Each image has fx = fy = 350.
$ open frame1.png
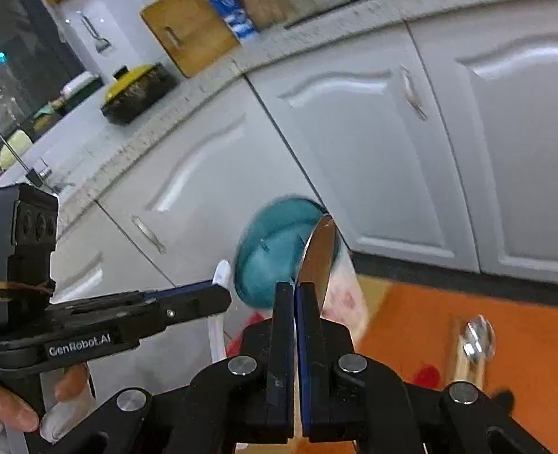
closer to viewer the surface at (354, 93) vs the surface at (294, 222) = the surface at (294, 222)
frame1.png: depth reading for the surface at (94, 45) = 1.01m
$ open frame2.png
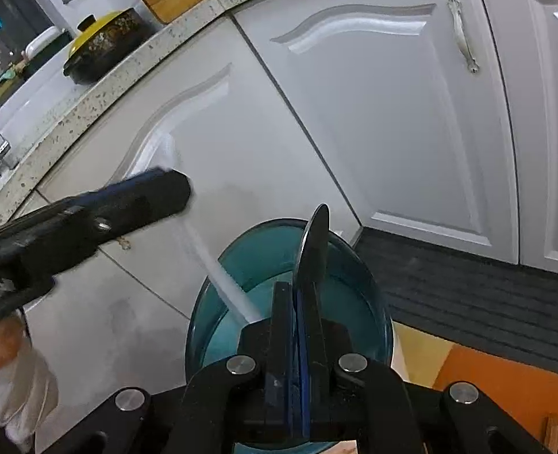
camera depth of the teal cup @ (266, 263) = 0.21m
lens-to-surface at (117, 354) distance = 0.58m
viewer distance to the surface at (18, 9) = 0.74m
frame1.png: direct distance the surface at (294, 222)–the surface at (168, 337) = 0.53m
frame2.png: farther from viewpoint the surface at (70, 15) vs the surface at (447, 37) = the surface at (70, 15)
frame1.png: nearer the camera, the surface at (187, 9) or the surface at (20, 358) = the surface at (20, 358)
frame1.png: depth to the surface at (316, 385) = 0.08m
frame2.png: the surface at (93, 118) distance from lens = 0.46m
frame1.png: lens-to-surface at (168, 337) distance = 0.77m
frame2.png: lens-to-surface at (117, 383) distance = 0.59m
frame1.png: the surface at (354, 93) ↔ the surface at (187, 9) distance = 0.67m
